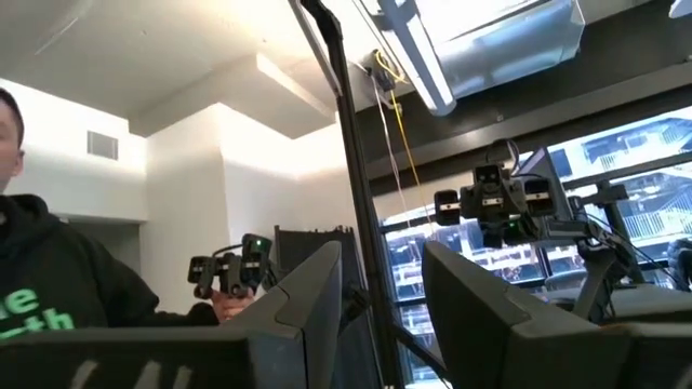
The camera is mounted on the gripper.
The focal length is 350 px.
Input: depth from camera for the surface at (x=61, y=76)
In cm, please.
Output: Roughly 305.3 cm.
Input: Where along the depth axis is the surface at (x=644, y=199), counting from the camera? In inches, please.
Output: Roughly 128.4 in.
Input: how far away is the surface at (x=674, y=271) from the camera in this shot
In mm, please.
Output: Estimated at 2916 mm.
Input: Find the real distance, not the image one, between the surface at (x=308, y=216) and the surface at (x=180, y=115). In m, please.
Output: Approximately 1.746 m.
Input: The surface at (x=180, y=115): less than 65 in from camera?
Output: No
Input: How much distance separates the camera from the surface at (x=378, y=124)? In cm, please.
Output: Roughly 433.0 cm.
